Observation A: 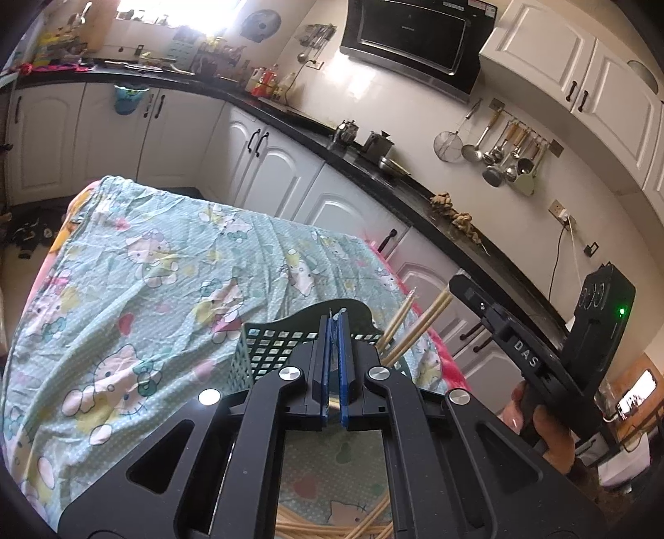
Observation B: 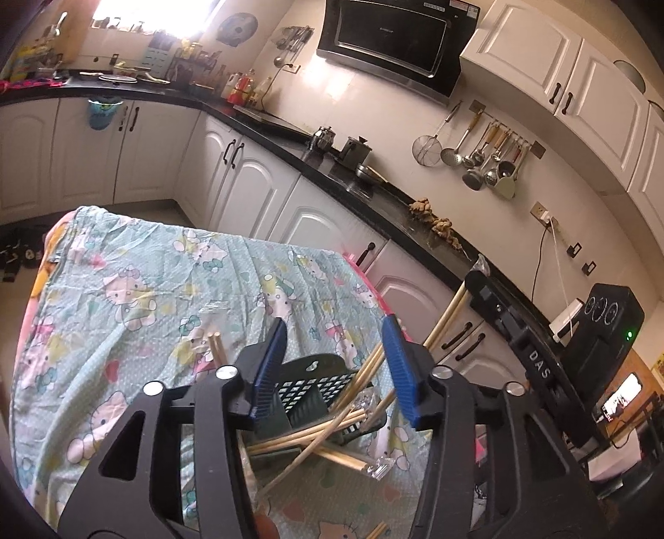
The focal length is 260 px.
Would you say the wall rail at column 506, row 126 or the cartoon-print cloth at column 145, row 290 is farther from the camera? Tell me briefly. The wall rail is deeper.
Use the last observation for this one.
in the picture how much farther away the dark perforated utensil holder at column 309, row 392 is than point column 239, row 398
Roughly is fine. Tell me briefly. The dark perforated utensil holder at column 309, row 392 is 8 inches farther back.
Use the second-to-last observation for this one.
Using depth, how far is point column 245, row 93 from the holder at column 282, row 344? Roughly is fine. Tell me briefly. Around 65 inches, point to point.
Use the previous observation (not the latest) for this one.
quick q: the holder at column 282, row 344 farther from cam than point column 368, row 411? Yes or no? Yes.
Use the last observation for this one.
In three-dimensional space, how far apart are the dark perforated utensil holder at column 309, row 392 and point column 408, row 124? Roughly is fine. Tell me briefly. Roughly 51 inches in a straight line.
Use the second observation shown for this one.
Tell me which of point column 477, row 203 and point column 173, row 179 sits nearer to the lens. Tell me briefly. Point column 477, row 203.
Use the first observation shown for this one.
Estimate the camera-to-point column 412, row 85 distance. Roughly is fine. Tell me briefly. 44 inches.
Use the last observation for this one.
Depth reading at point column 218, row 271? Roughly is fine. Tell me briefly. It's roughly 18 inches from the lens.
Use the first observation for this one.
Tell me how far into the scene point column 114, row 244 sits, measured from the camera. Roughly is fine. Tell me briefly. Roughly 12 inches from the viewpoint.
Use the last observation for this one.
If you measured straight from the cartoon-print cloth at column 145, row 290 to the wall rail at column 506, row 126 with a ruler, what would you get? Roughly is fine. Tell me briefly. 58 inches
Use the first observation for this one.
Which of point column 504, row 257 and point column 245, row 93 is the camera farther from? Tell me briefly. Point column 245, row 93 is farther.
